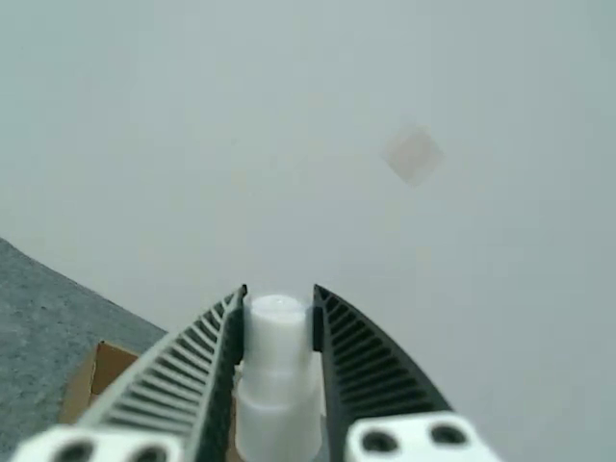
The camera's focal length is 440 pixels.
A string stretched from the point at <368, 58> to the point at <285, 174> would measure seventeen centimetres.
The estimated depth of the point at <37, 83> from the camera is forty-four centimetres.
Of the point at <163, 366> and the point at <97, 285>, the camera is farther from the point at <97, 285>.
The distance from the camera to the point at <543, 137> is fifty-nine centimetres.
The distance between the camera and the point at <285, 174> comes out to fifty-five centimetres.
